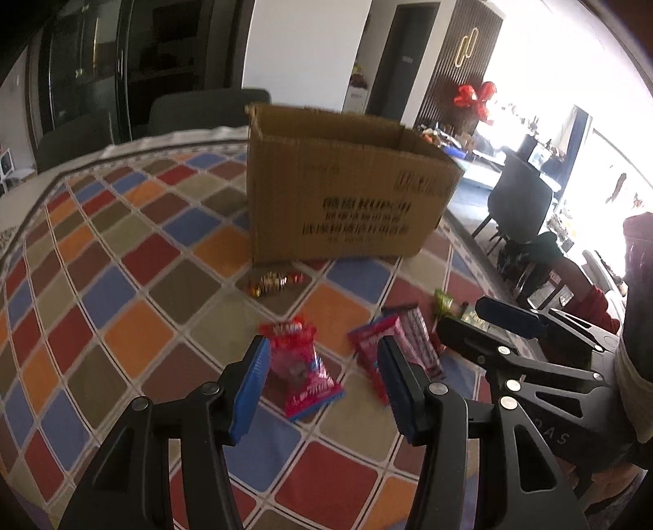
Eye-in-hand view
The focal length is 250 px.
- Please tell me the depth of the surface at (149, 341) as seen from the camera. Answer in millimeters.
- 199 mm.
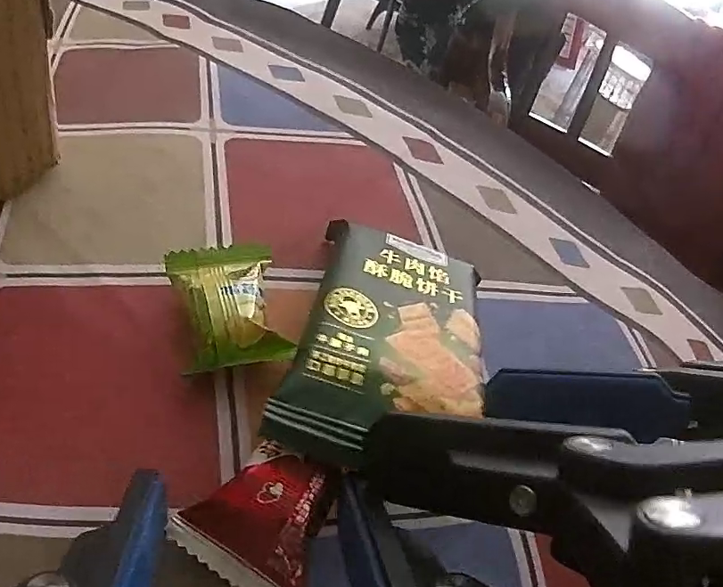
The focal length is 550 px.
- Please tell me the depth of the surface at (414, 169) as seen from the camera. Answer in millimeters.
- 222 mm.
